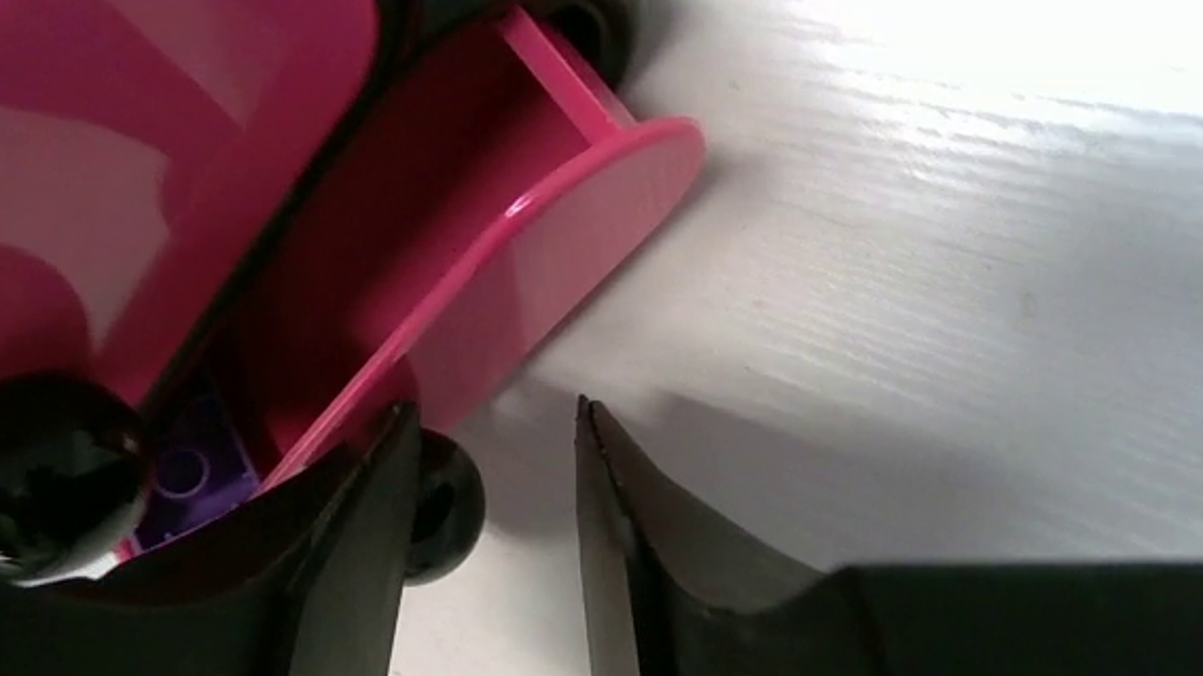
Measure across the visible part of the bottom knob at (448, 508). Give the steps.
Actual span ≈ 2.5 cm
Edge pixels: (440, 576), (457, 446)
Span in pixels = √((457 - 440)² + (576 - 446)²) = 131 px
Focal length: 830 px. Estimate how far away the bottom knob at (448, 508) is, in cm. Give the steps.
Distance from the camera = focal length × actual span / span in pixels = 830 × 2.5 / 131 = 15.8 cm
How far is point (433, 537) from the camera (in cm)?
15.2
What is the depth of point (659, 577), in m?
0.075
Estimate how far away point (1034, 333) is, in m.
0.128
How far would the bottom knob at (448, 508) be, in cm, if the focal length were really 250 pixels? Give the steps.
Distance from the camera = focal length × actual span / span in pixels = 250 × 2.5 / 131 = 4.8 cm
